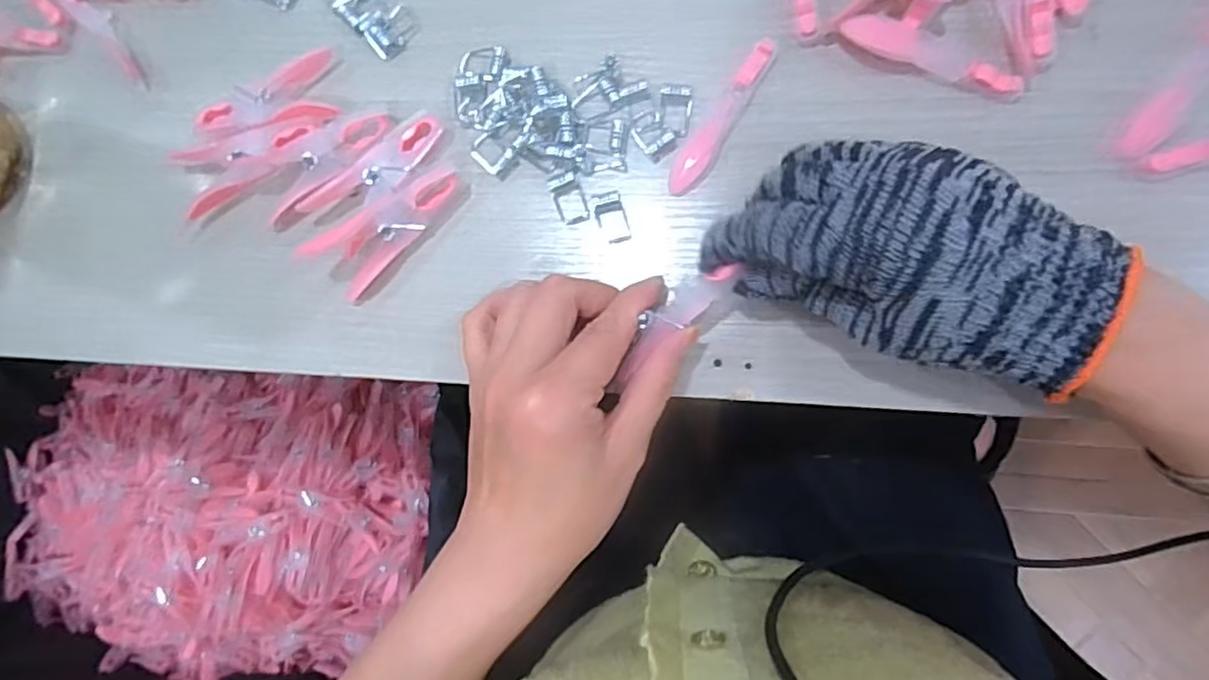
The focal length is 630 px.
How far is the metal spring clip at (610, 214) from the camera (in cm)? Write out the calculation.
Opposite edges: (603, 193), (617, 243)
True span ≈ 2.4 cm
Span in the image = √((617 − 603)² + (243 − 193)²) = 52 px
Depth = focal length × true span ÷ span in the image = 630 × 2.4 ÷ 52 = 29.1 cm
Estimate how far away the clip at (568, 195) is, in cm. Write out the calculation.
Opposite edges: (560, 173), (577, 223)
True span ≈ 2.5 cm
Span in the image = √((577 − 560)² + (223 − 173)²) = 53 px
Depth = focal length × true span ÷ span in the image = 630 × 2.5 ÷ 53 = 29.7 cm
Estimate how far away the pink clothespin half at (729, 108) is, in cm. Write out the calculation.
Opposite edges: (765, 39), (673, 196)
True span ≈ 8.3 cm
Span in the image = √((765 − 673)² + (196 − 39)²) = 182 px
Depth = focal length × true span ÷ span in the image = 630 × 8.3 ÷ 182 = 28.7 cm
